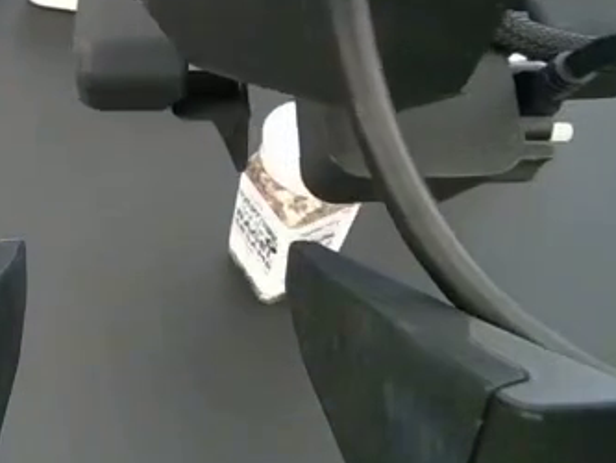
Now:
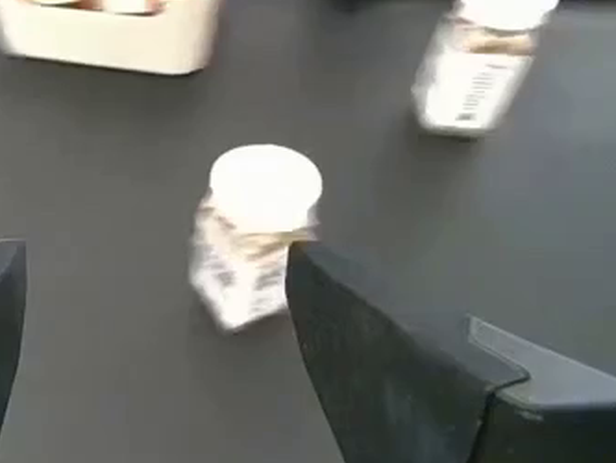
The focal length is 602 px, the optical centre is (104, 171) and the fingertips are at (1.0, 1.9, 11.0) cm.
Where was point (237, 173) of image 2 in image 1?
[287, 130]
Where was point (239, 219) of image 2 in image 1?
[289, 180]
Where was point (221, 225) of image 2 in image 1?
[267, 186]
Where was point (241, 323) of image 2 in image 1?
[276, 294]
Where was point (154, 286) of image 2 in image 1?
[187, 250]
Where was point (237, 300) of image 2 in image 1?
[278, 268]
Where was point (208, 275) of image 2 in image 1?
[247, 241]
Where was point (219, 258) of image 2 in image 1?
[261, 223]
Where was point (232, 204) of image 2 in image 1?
[282, 164]
